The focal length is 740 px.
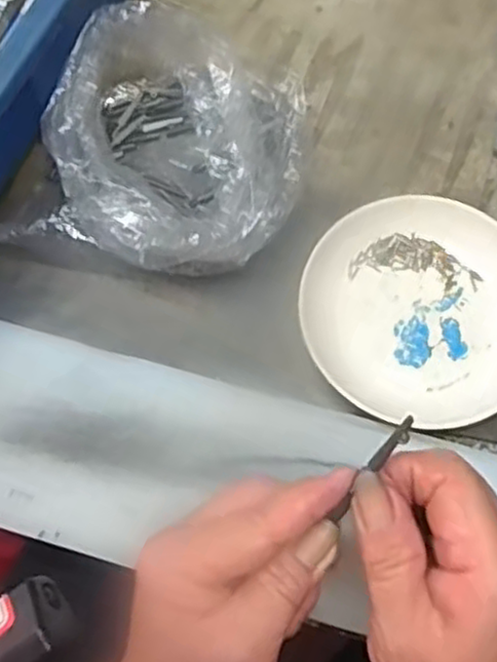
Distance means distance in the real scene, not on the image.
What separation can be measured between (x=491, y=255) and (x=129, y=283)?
18.8cm

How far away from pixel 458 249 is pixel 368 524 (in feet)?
0.585

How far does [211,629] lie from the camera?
247 millimetres

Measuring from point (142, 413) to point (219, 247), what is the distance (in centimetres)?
8.8

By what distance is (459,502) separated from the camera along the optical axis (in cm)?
25.7

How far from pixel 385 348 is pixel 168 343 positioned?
0.110 metres

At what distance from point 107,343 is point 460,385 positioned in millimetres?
179

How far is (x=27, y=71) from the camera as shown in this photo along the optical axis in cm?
34.1

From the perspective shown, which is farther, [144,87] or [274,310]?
[144,87]

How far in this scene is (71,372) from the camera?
362mm

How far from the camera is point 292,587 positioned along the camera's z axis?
0.263 m

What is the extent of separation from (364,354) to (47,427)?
158mm

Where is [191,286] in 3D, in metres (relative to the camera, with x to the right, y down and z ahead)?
(-0.030, -0.023, 0.388)

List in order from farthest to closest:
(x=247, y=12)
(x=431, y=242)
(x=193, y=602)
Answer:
(x=247, y=12) → (x=431, y=242) → (x=193, y=602)

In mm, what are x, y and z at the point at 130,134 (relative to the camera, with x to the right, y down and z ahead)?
(-66, -110, 412)

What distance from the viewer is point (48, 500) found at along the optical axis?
349 mm

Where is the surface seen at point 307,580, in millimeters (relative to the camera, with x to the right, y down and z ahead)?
(21, 88, 266)

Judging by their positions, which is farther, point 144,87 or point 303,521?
point 144,87

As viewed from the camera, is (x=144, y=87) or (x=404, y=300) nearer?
(x=404, y=300)

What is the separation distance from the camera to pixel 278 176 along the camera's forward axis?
0.377 m

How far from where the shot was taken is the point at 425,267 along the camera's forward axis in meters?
0.385

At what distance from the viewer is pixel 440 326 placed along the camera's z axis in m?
0.375

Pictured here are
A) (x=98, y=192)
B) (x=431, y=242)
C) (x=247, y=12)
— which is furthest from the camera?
(x=247, y=12)
